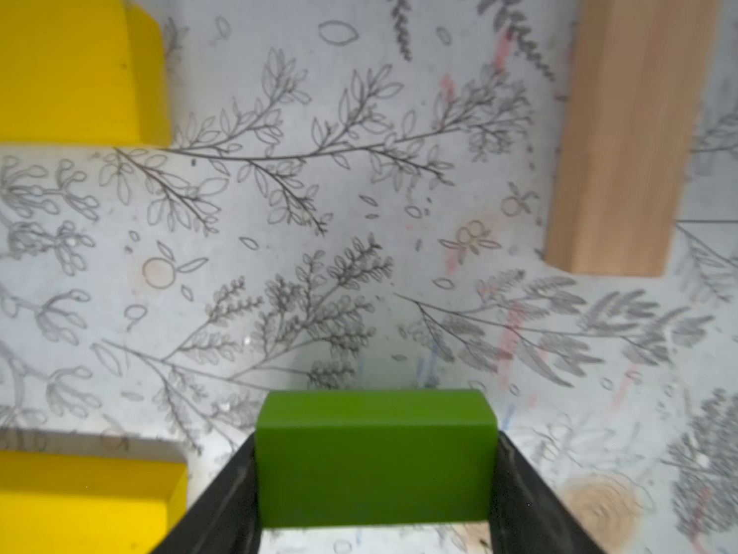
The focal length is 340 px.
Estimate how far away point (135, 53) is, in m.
0.078
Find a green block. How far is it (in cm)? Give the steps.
Position in the image: (359, 456)
Edge pixels: (255, 459), (494, 457)
Span in pixels = sqrt((494 - 255)^2 + (459 - 457)^2) = 239 px
Physical span ≈ 6.0 cm
Depth = focal length * physical span / span in pixels = 340 * 6.0 / 239 = 8.5 cm
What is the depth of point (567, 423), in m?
0.121
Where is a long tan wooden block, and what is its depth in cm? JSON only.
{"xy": [651, 2], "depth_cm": 8.4}
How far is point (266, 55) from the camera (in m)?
0.092
